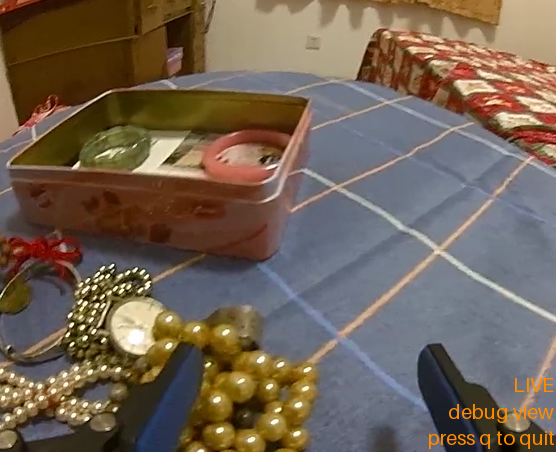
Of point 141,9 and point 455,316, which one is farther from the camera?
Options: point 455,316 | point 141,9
point 141,9
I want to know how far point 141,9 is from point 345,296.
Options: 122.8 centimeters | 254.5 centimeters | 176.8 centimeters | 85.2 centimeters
122.8 centimeters
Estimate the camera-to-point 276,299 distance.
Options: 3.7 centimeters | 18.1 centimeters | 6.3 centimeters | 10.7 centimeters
18.1 centimeters
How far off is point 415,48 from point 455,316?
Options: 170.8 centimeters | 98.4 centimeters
98.4 centimeters
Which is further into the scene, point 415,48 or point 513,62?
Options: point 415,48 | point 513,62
point 513,62
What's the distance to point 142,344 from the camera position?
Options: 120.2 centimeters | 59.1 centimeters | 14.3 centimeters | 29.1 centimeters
14.3 centimeters
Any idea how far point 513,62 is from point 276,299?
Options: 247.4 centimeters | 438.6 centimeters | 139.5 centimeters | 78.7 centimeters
139.5 centimeters
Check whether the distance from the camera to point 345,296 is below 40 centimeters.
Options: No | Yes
Yes
